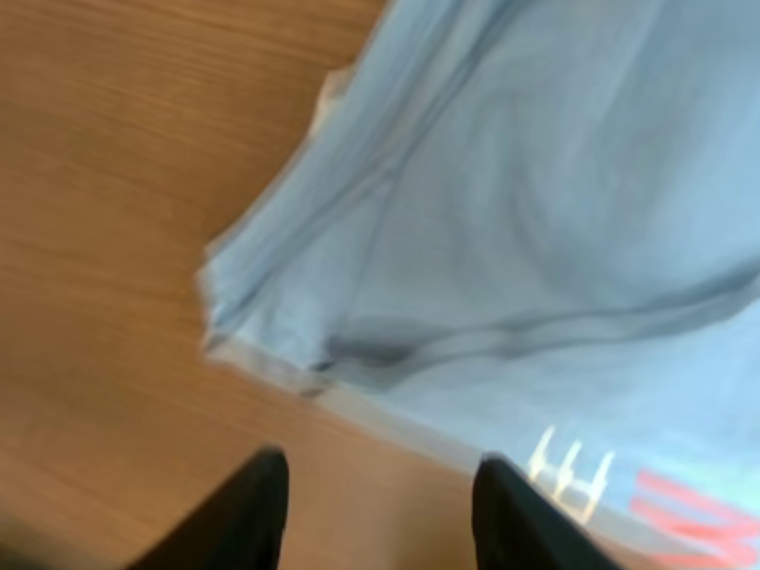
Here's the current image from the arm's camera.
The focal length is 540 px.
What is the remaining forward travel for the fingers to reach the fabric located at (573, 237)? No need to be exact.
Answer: About 0.12 m, forward only.
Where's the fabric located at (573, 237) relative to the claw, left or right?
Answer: Going by the photo, right.
